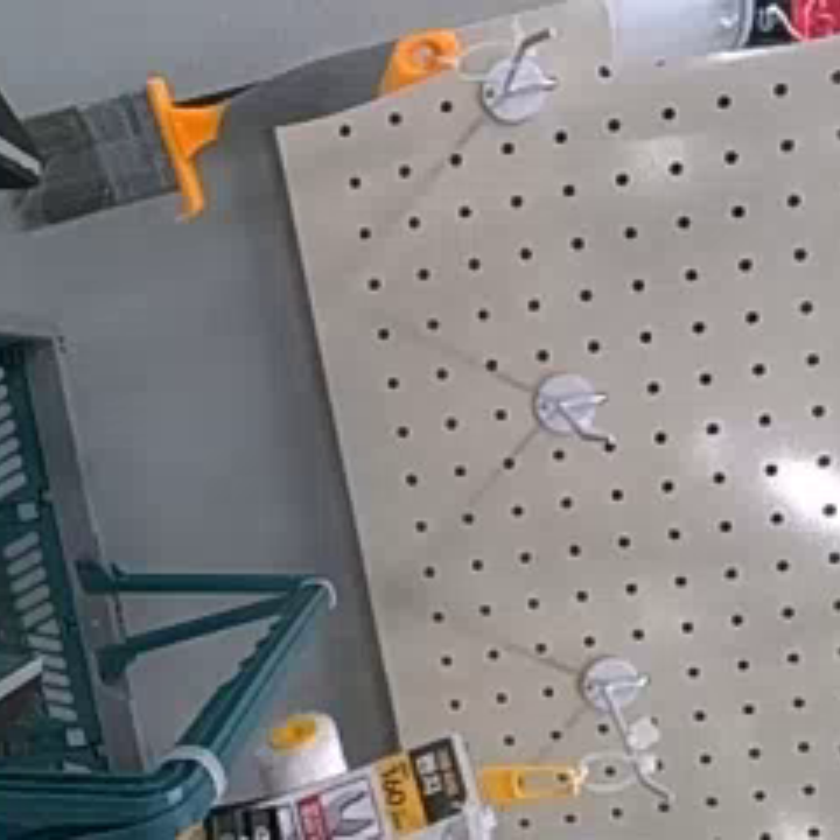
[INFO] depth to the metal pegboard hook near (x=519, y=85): 409 millimeters
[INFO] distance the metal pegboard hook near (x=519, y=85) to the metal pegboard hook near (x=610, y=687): 351 millimeters
